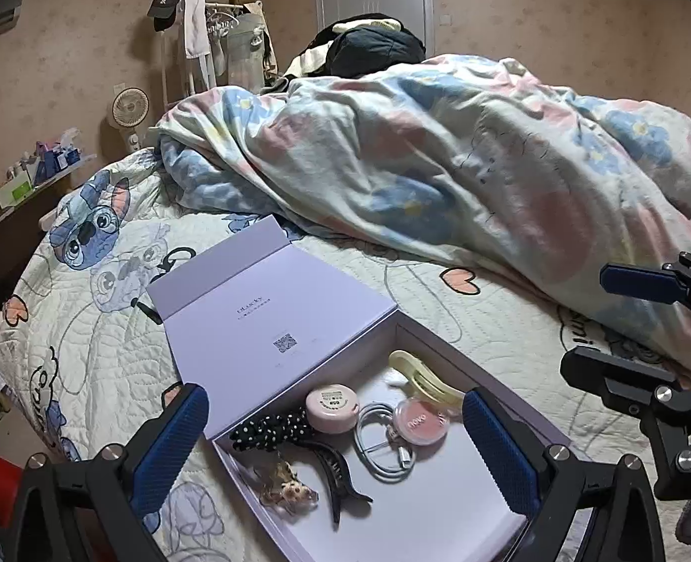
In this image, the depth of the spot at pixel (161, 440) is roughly 7 centimeters.
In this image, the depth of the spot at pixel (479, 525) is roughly 19 centimeters.
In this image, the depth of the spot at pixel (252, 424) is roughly 21 centimeters.
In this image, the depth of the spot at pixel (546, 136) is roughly 33 centimeters.
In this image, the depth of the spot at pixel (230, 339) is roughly 31 centimeters.
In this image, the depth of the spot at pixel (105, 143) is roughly 122 centimeters.
